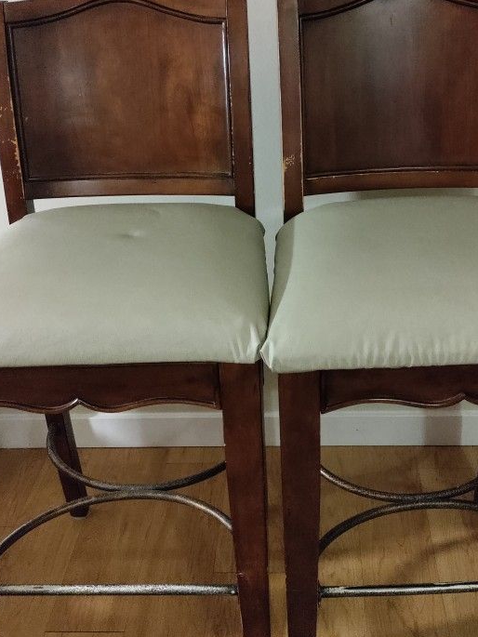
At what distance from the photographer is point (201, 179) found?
4.12ft

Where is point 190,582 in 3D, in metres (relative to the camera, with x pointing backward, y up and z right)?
(-1.42, -0.44, -0.08)

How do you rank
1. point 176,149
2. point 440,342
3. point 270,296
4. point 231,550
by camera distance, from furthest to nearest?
point 231,550, point 176,149, point 270,296, point 440,342

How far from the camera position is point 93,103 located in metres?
1.24

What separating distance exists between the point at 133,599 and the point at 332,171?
0.78 meters

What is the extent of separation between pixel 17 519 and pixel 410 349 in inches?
38.2

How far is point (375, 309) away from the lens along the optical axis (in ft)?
2.96

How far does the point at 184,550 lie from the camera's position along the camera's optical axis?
1.48 m

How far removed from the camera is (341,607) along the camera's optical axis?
1.36 meters

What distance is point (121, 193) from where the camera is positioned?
1.27m

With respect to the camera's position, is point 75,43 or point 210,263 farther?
point 75,43

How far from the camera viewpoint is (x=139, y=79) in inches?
48.0

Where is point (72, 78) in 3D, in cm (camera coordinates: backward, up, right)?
(-122, 37, -26)

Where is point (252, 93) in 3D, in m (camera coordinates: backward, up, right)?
(-1.41, 0.40, 0.02)

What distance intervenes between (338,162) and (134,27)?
0.37 meters

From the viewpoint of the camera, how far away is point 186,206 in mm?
1216

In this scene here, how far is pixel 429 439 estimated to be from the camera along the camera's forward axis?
1.71 m

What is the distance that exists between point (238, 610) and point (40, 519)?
38cm

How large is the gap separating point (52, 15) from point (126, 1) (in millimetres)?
114

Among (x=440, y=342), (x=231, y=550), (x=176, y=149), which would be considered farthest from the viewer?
(x=231, y=550)

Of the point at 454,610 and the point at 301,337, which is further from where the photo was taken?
the point at 454,610

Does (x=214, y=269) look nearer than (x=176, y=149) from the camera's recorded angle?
Yes

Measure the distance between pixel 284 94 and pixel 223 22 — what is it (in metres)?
0.14
